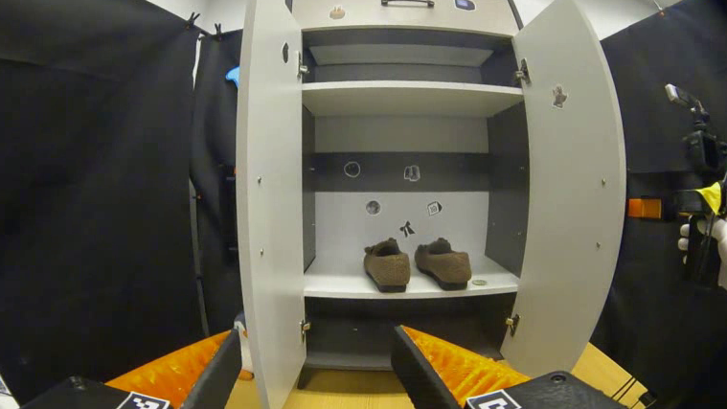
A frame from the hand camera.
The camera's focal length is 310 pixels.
Prompt: What's the distance to the white shoe cabinet at (406, 10) from the camera position?
A: 51 centimetres B: 17 centimetres C: 30 centimetres D: 88 centimetres
Response: A

Prompt: Which one is farther, camera-wise: the surface at (551, 301) or the surface at (428, 20)?
A: the surface at (428, 20) B: the surface at (551, 301)
Response: A

Prompt: how much further back is the surface at (464, 166) compared to the surface at (369, 259)
A: 31 centimetres B: 17 centimetres
Response: B

Prompt: In this image, which is closer: the surface at (215, 288) or the surface at (114, 224)?
A: the surface at (215, 288) B: the surface at (114, 224)
Response: B

